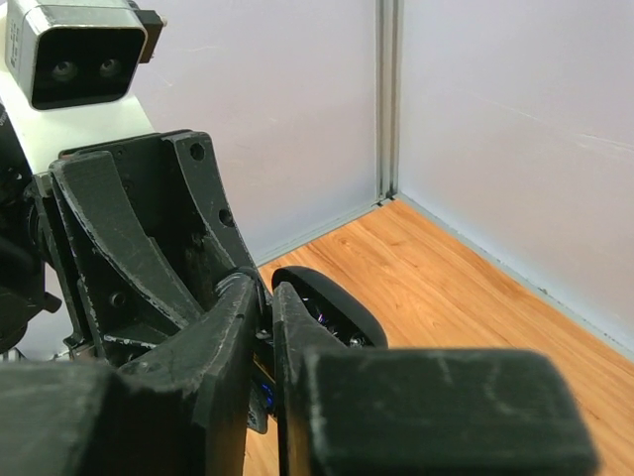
What depth would a depth sensor at the camera report for point (358,141)? Answer in a sentence.

The camera's distance to point (358,141) comes out to 792 mm.

distance camera point (528,250)
Answer in a sentence.

Seen from the camera, point (528,250) lies at a depth of 649 mm.

Measured from the camera, is point (272,175) farther than point (483,70)?

Yes.

